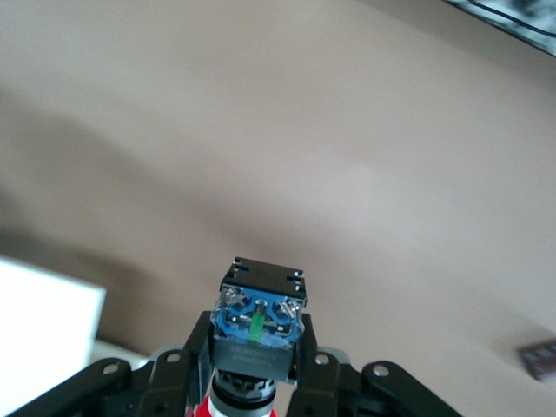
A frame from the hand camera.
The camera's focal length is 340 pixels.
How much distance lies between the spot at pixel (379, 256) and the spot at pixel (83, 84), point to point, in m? around 0.429 m
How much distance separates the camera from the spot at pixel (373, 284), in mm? around 389 mm
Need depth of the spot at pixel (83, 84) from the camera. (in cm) around 43.0 cm
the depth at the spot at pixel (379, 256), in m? around 0.388 m
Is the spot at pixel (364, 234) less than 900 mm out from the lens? yes
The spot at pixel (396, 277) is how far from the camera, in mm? around 386 mm
